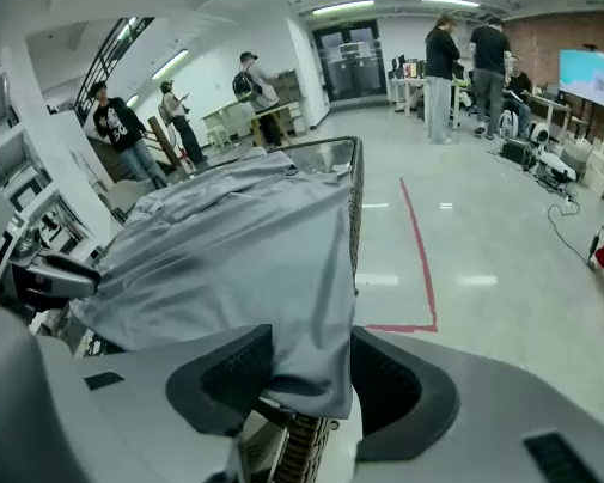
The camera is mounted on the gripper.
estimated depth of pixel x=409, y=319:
647 millimeters
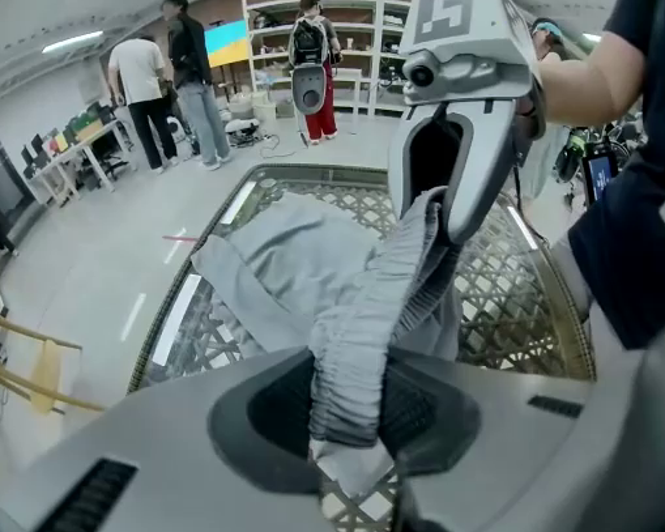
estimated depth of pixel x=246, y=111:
2251 millimeters
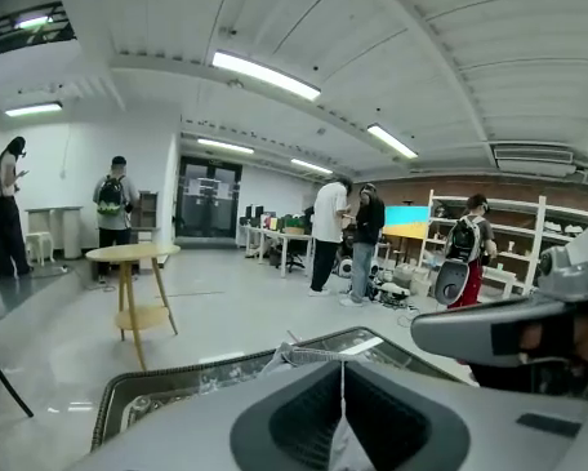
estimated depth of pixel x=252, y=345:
1378 millimeters
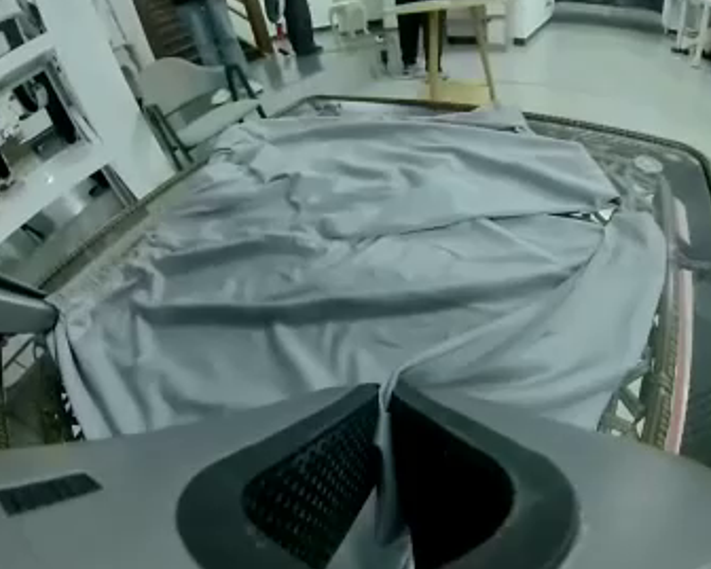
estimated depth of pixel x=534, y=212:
216 millimeters
